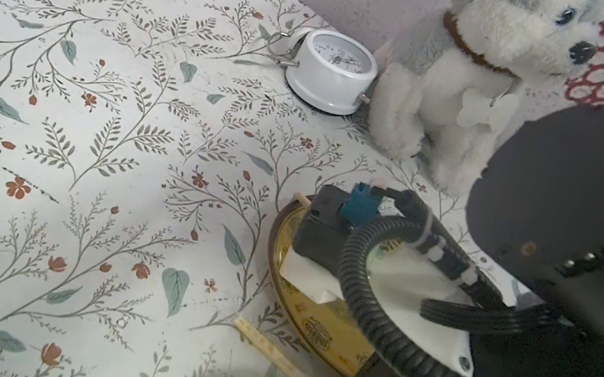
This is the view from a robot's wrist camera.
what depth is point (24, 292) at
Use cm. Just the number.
24.6

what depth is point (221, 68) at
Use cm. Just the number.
47.7

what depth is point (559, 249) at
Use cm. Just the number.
17.3

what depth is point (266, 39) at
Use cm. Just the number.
55.3

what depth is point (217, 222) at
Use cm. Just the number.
35.3

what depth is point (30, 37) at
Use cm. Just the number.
36.4

